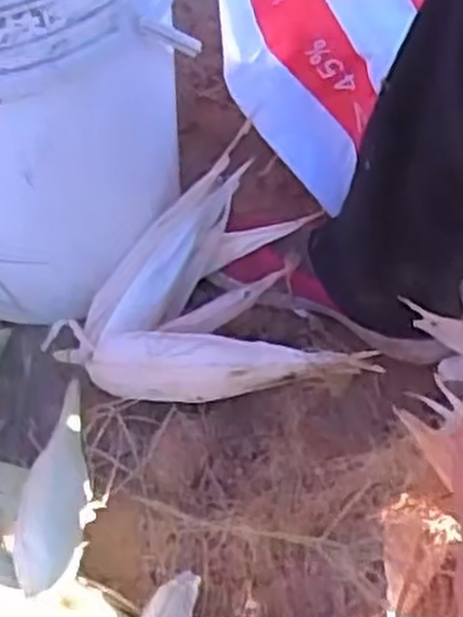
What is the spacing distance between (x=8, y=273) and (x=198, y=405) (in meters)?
0.203

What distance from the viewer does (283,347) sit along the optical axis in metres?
0.720

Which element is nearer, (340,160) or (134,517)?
(134,517)

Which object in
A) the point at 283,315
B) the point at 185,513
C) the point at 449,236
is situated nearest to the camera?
the point at 449,236

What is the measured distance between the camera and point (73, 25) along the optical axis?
564 millimetres

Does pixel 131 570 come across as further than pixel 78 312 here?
No

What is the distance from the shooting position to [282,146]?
0.811m

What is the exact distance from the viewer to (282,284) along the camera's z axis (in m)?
0.787

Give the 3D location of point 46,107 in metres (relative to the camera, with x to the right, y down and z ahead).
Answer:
(-0.131, -0.143, 0.601)

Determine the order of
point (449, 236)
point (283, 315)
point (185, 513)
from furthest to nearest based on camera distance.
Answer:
1. point (283, 315)
2. point (185, 513)
3. point (449, 236)

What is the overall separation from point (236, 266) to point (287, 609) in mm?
291

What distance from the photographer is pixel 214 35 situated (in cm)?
105.9

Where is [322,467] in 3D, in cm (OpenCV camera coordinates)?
(7.0, 12.3, 69.7)

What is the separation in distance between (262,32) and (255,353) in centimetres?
28.7

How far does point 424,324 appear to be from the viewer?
661mm

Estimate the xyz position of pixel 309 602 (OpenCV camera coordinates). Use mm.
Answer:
(59, 226, 697)

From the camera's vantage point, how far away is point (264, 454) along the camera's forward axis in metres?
0.733

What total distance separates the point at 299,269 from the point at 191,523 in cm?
23.3

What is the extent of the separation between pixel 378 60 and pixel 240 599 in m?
0.446

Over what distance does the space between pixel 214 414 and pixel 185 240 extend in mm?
155

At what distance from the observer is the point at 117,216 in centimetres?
76.2

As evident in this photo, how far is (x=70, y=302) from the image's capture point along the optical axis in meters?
0.818

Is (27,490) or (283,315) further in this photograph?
(283,315)
